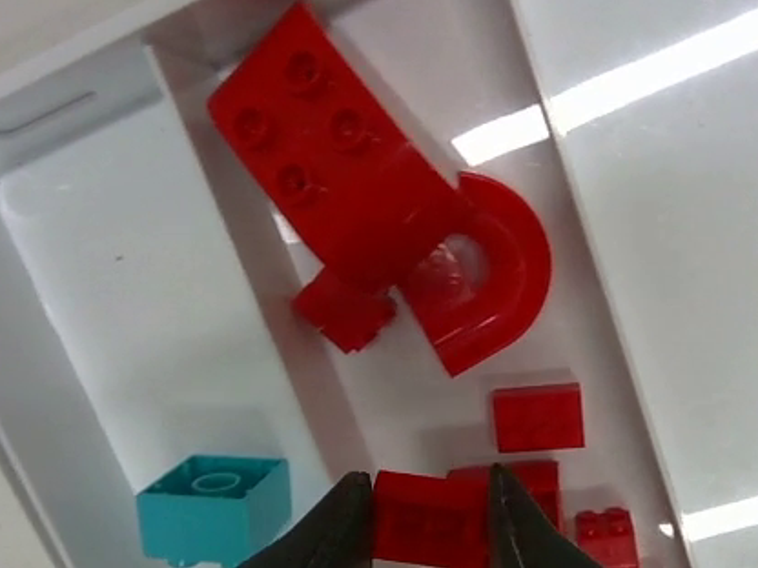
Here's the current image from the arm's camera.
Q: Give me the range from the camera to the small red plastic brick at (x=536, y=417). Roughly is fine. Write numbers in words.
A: Nineteen centimetres
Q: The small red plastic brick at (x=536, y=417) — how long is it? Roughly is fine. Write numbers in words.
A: Two centimetres
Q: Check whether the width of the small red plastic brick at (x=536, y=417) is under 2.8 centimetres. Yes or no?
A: Yes
